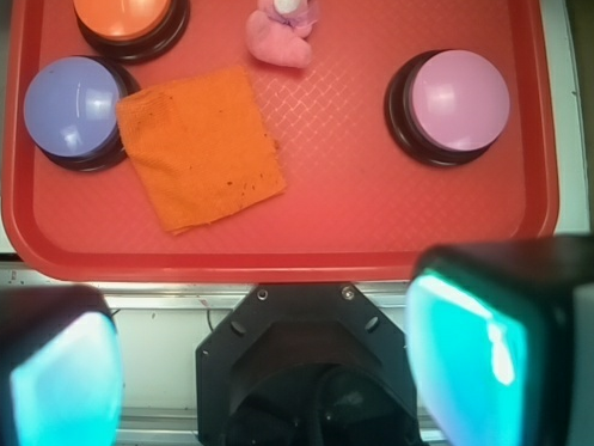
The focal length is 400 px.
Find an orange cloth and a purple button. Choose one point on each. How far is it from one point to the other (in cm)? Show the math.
Orange cloth: pixel (202, 146), depth ~ 27.0 cm
Purple button: pixel (71, 105), depth ~ 26.0 cm
Gap across the image ~ 9.1 cm
Depth gap = 27.0 - 26.0 = 1.0 cm
Total distance = sqrt(gap across the image**2 + depth gap**2) = sqrt(9.1**2 + 1.0**2) = 9.2 cm
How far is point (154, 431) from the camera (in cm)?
27.4
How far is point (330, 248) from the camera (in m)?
0.289
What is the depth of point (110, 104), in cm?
26.2
